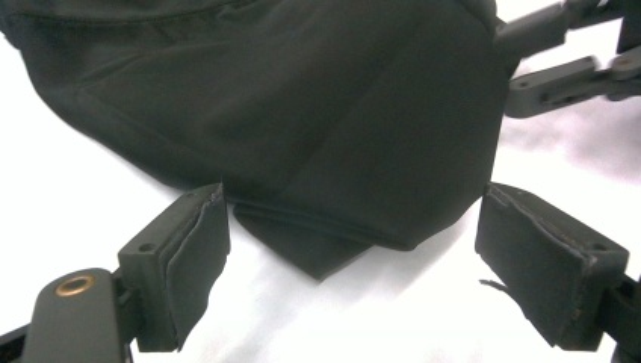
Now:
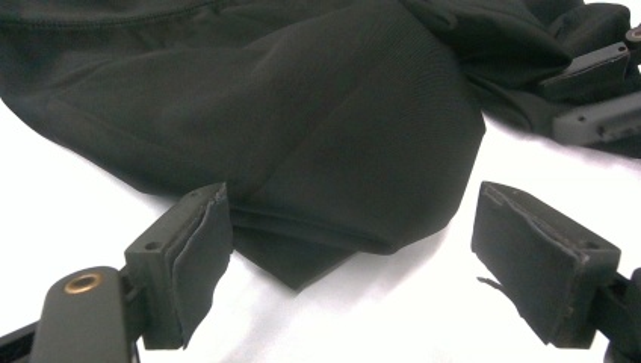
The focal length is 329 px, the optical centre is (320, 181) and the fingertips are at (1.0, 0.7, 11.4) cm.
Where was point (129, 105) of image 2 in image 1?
[157, 98]
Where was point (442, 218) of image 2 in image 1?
[454, 214]
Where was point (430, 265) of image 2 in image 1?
[445, 260]
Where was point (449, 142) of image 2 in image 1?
[467, 141]
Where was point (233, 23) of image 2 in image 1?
[253, 19]
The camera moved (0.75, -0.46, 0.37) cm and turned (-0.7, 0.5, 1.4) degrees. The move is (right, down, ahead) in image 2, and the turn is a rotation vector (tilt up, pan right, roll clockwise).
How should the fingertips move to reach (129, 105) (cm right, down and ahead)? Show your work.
Match in image 1: (157, 98)
Lens distortion: small
Without the rotation = (157, 98) rotated by (0.7, -0.5, -1.4) degrees = (151, 97)
Parallax in x = 151 - 129 = 22 px
Pixels from centre = 151 - 320 = -169 px
Depth = (focal length × move right - pixels from centre × move ahead) / parallax = (329 × 0.75 - (-169) × 0.37) / 22 = (246.75 - (-62.53)) / 22 = 309.28 / 22 = 14.1 cm
Right of the camera = (x - centre x) × depth / focal length = (129 - 320) × 14.1 / 329 = -8.2 cm
Down from the camera = (y - centre y) × depth / focal length = (105 - 181) × 14.1 / 329 = -3.3 cm
Offset = (right, down, depth) - fingertips = (-8.2, -3.3, 14.1) - (1.0, 0.7, 11.4) = (-9.2, -4.0, 2.7) cm
Is that point where the fingertips would close? no
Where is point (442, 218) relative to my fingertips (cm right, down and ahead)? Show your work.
Match in image 1: (454, 214)
Lens distortion: small, but there's too little parallax to triangulate reliably
Estimated depth ≈ 12.0 cm
Right of the camera = (x - centre x) × depth / focal length = (442 - 320) × 12.0 / 329 = 4.4 cm
Down from the camera = (y - centre y) × depth / focal length = (218 - 181) × 12.0 / 329 = 1.3 cm
Offset = (right, down, depth) - fingertips = (4.4, 1.3, 12.0) - (1.0, 0.7, 11.4) = (3.4, 0.6, 0.6) cm
Is that point where the fingertips would close? maybe
